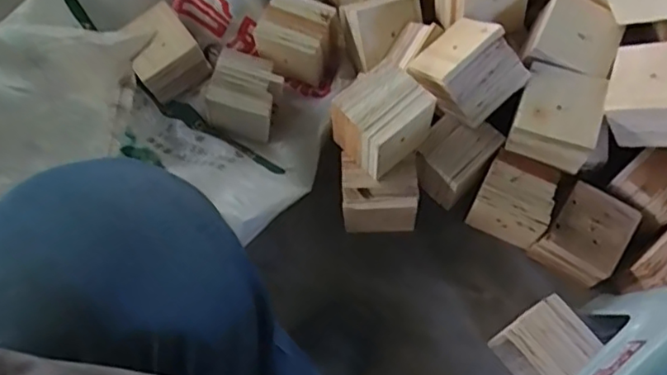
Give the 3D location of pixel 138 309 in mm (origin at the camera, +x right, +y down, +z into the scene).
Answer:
(-96, 60, 297)

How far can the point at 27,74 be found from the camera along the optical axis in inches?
27.99

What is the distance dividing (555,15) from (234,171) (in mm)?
465

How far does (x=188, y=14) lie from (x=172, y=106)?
0.586 ft

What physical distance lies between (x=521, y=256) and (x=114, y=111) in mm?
578

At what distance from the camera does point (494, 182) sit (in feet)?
2.513

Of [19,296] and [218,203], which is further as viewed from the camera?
[218,203]

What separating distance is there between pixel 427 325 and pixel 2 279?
0.602 metres

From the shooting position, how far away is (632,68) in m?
0.724

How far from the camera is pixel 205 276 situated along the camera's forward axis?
1.063 feet

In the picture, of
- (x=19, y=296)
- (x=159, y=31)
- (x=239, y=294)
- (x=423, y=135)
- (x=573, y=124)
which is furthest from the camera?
(x=159, y=31)

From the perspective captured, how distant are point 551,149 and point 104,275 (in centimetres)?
58.9

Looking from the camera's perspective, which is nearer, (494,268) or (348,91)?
(348,91)

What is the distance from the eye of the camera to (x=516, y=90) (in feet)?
2.422

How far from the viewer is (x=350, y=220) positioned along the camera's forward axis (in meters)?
0.777

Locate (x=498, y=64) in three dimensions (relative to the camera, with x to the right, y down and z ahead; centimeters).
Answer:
(19.6, -14.7, 72.1)

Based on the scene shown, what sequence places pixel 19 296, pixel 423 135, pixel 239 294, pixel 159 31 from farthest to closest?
pixel 159 31, pixel 423 135, pixel 239 294, pixel 19 296

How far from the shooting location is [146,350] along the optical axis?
300 millimetres

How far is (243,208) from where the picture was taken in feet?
2.529

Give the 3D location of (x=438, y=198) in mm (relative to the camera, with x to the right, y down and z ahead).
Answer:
(144, 15, 827)

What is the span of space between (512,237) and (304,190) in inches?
11.13

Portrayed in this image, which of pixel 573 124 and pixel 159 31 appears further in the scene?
pixel 159 31

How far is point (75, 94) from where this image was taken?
0.724 metres
